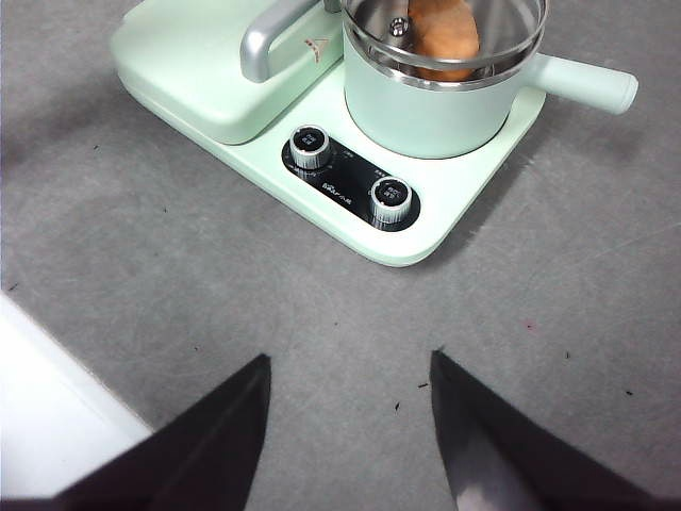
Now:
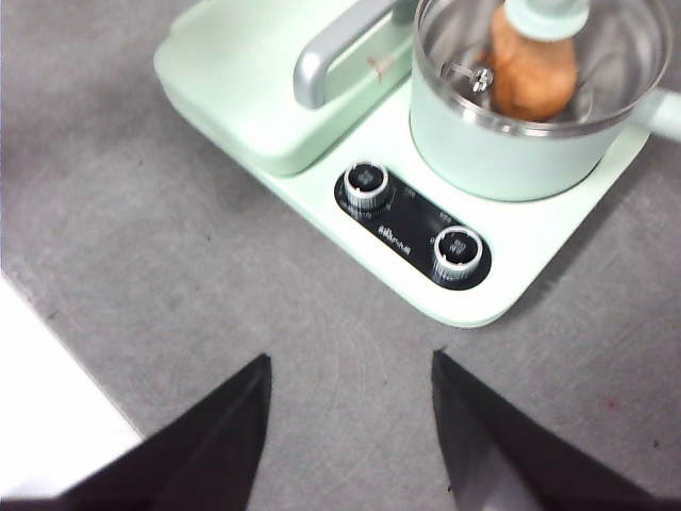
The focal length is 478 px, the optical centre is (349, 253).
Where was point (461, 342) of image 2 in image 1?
[400, 285]
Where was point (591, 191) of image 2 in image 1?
[500, 147]
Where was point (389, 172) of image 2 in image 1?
[330, 137]
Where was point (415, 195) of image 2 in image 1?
[353, 155]
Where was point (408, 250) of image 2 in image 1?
[349, 201]
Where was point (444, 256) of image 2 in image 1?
[380, 201]
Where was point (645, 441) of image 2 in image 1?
[559, 353]
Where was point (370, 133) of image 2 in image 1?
[311, 107]
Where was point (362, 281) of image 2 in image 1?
[310, 240]
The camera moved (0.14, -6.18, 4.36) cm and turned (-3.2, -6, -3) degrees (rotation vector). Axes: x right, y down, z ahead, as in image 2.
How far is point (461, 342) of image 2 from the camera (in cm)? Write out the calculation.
Match in image 1: (400, 285)
Lens distortion: small
With the camera's turn undone = (400, 285) rotated by (3.2, 6, 3) degrees = (450, 263)
Parallax in y = 263 - 342 = -79 px
Pixels from centre = 263 - 253 = 10 px
Depth = (focal length × move down - pixels from centre × move ahead) / parallax = (478 × (-6.18) - 10 × 4.36) / (-79) = (-2954.04 - 43.6) / (-79) = -2997.64 / (-79) = 37.9 cm
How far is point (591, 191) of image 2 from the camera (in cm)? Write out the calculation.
Match in image 1: (500, 147)
Lens distortion: small
With the camera's turn undone = (500, 147) rotated by (3.2, 6, 3) degrees = (566, 124)
Parallax in y = 124 - 191 = -67 px
Pixels from centre = 124 - 253 = -129 px
Depth = (focal length × move down - pixels from centre × move ahead) / parallax = (478 × (-6.18) - (-129) × 4.36) / (-67) = (-2954.04 - (-562.44)) / (-67) = -2391.6 / (-67) = 35.7 cm
